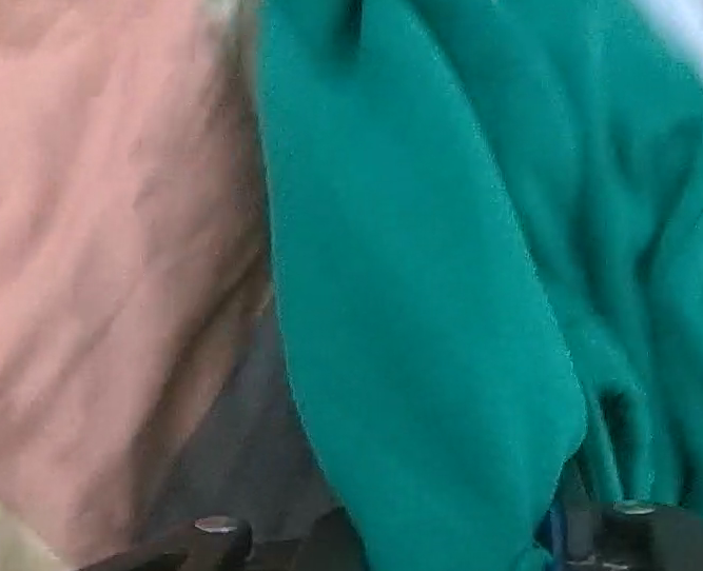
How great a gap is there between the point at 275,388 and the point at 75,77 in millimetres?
128

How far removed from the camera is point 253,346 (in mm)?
257

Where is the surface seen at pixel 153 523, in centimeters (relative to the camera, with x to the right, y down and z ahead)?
(-5.9, 6.7, 21.5)

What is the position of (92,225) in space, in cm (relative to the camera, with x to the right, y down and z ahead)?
(-8.3, -1.9, 24.3)

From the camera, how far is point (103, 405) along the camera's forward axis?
220mm

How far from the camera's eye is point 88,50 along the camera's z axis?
0.264 m

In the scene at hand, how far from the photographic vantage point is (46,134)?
245 mm

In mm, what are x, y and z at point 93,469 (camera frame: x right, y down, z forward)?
(-74, 50, 210)

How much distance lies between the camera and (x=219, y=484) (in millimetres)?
232

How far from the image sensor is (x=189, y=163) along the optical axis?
10.76 inches

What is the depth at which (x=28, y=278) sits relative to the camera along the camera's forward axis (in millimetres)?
222

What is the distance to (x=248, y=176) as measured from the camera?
28.5cm

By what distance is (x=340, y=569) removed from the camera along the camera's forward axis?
0.288 ft
